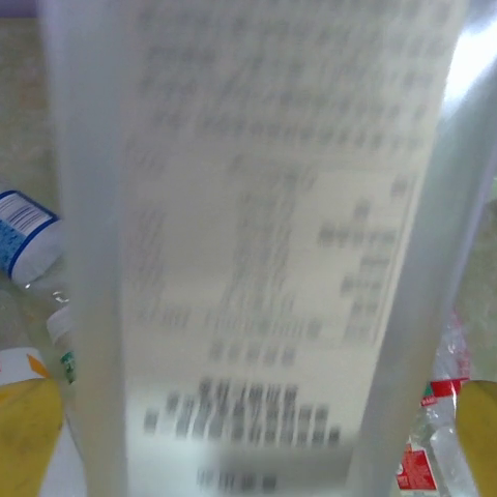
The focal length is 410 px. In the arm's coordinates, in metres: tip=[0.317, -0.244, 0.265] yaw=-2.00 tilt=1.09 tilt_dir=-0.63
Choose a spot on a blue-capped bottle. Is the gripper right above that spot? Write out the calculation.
Blue-capped bottle: pixel (17, 233)
Where the gripper would land: (134, 450)
Offset right in the image ≈ -0.107 m
Offset up in the image ≈ 0.126 m
Image right, in the arm's axes = (cos(yaw), sin(yaw)) = (cos(-2.00), sin(-2.00)) = (-0.416, -0.909)
Image up, in the arm's axes = (-sin(yaw), cos(yaw)) = (0.909, -0.416)
Move = offset right * image right + offset up * image up = -0.107 * (-0.416, -0.909) + 0.126 * (0.909, -0.416) = (0.159, 0.045) m
New position = tip + move = (0.317, -0.244) + (0.159, 0.045) = (0.476, -0.199) m
Length of the move = sqrt(0.159^2 + 0.045^2) = 0.165 m
Lined up (within 0.02 m)? 0.165 >= 0.02, so no
